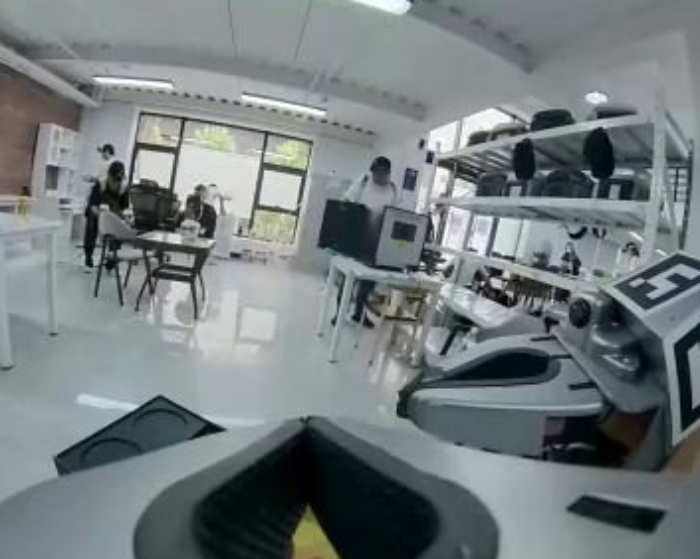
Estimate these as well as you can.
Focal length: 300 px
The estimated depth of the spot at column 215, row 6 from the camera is 2.0 meters.
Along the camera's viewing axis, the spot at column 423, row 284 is 2.3 meters out.
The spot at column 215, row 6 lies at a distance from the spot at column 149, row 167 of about 3.2 meters.
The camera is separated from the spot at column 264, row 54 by 2.9 meters.
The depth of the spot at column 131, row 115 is 3.9 meters.
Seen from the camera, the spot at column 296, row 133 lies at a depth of 4.5 meters.
